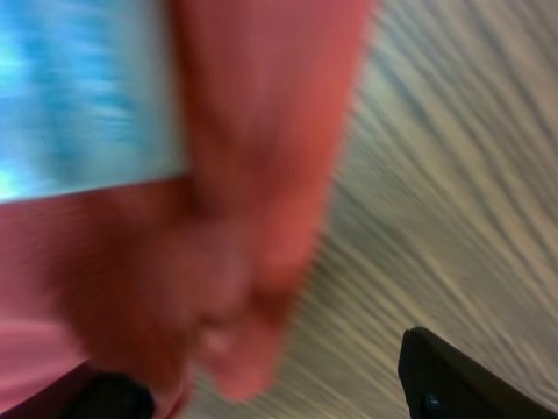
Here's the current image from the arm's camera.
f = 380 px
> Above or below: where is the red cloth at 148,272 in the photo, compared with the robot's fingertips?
above
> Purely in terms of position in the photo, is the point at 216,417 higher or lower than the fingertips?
lower
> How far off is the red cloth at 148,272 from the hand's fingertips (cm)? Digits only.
4.9
